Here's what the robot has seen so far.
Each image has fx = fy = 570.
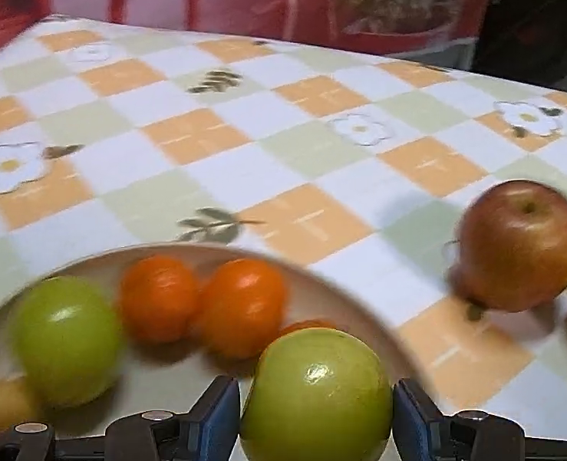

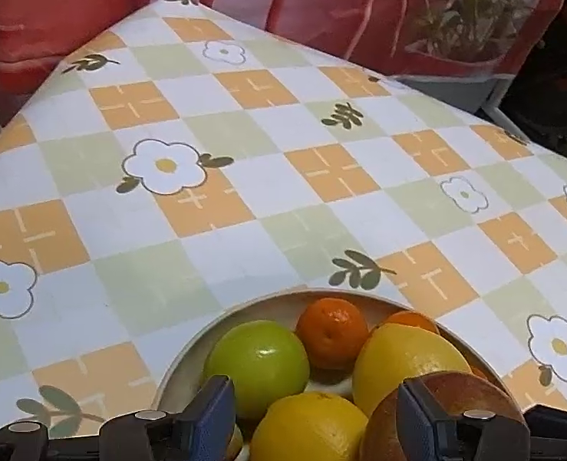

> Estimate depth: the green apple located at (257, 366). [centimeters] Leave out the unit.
24.5
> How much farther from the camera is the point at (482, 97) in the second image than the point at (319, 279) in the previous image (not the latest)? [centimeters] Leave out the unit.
114.4
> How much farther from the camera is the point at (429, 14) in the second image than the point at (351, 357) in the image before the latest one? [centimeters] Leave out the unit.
93.4
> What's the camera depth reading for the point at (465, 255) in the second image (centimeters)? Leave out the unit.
40.1
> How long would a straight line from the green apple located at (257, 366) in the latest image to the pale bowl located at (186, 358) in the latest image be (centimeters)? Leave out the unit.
3.6
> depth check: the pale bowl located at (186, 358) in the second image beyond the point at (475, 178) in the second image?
No.
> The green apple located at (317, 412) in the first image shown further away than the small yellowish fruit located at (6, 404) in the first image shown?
No.
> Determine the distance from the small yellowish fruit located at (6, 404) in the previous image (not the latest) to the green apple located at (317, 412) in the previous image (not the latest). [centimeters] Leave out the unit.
12.4
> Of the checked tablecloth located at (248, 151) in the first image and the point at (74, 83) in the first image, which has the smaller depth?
checked tablecloth located at (248, 151) in the first image
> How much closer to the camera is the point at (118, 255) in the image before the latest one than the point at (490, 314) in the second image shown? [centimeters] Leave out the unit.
11.7
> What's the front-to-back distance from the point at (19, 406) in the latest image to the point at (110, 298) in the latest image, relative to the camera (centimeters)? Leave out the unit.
5.6
